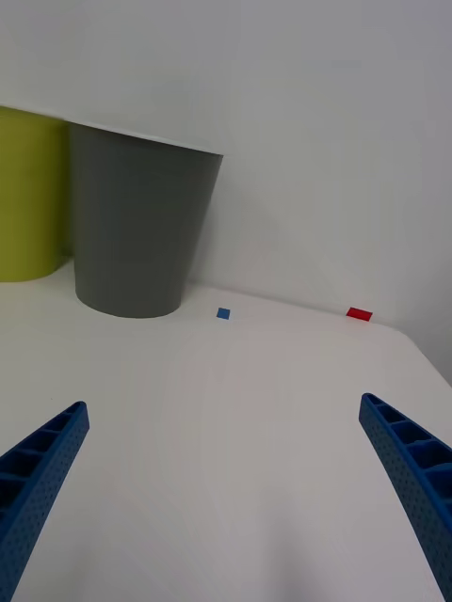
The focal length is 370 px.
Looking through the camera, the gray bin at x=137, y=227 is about 0.442 m away.
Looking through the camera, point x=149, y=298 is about 0.497 m away.
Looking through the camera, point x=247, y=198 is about 0.615 m away.
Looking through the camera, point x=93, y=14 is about 0.520 m away.
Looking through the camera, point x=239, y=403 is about 0.381 m away.
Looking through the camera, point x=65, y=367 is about 0.373 m away.
